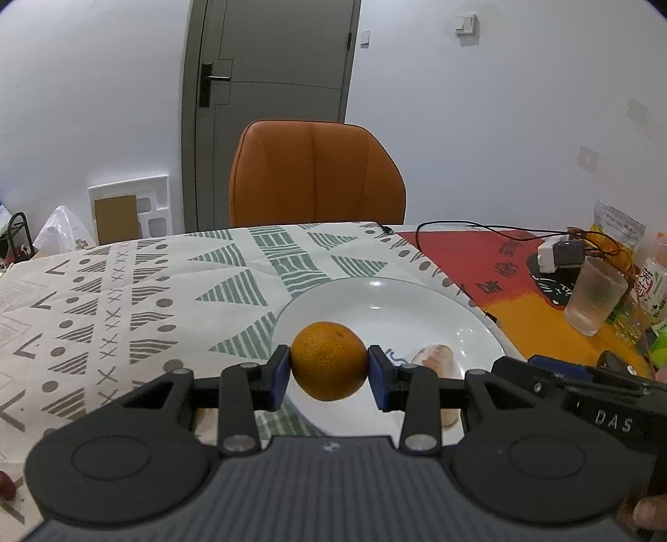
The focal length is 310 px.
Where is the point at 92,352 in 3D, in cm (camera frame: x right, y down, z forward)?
(-22.4, 7.0, 22.2)

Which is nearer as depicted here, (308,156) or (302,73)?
(308,156)

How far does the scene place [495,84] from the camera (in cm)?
73.0

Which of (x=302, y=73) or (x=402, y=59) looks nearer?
(x=402, y=59)

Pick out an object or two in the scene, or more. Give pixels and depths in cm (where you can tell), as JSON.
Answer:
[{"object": "peeled pomelo segment", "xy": [433, 358], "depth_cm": 25.5}, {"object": "small red fruit", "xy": [6, 486]}, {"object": "orange chair", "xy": [317, 175], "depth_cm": 76.9}, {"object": "patterned cloth", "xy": [125, 292], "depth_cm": 30.6}, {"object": "frosted glass", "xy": [593, 296]}, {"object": "white plate", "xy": [396, 304], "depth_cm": 31.8}]

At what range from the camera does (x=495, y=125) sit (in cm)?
78.4

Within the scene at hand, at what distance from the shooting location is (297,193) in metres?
0.740

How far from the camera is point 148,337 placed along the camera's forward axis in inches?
9.97

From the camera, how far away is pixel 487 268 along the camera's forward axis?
490 mm

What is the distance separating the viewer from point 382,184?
0.798 m

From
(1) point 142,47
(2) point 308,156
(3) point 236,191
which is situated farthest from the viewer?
(1) point 142,47

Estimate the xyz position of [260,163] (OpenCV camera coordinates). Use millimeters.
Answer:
(-155, -255, 644)

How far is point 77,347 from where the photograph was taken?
223mm

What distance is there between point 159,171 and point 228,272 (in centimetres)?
136.6

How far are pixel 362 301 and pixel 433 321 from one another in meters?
0.077

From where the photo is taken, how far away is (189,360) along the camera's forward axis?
243mm

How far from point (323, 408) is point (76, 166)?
1.729m

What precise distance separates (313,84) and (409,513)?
1780 millimetres
